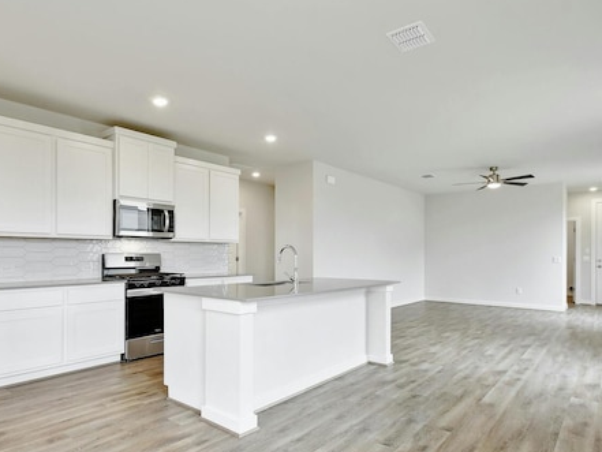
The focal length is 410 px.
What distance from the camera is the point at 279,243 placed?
22.6 ft

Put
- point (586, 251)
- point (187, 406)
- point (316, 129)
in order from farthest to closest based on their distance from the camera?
point (586, 251), point (316, 129), point (187, 406)

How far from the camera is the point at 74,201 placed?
4.18m

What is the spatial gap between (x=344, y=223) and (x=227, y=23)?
4.83 m

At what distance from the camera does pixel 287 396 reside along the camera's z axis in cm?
324

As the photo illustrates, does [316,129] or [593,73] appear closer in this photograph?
[593,73]

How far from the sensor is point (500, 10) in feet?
8.57

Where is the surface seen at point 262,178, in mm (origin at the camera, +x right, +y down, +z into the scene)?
(-761, -918, 8137)

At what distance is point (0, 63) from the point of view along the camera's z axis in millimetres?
3230

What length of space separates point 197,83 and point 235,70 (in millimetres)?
451

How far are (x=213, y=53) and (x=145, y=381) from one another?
2.86 m

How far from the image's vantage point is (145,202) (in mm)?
4745

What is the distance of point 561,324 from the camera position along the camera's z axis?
6.93m

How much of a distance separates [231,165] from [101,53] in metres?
3.77

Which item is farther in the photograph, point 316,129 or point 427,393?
point 316,129

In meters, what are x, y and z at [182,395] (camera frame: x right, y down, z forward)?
(-0.93, 1.32, 3.12)

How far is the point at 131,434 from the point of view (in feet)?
8.45

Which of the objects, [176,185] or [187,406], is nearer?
[187,406]

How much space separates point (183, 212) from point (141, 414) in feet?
9.23

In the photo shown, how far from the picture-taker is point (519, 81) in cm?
365

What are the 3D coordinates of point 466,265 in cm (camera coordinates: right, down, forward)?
(382, 94, 969)

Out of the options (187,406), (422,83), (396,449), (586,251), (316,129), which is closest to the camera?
(396,449)

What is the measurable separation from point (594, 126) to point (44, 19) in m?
5.45
